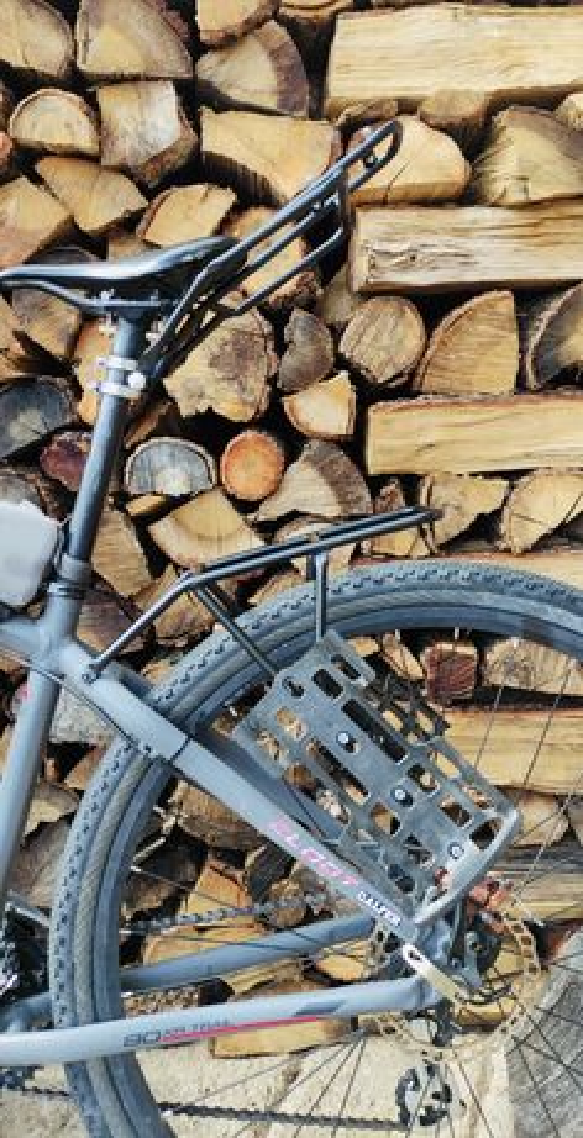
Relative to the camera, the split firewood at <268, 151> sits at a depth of 171.2 cm.
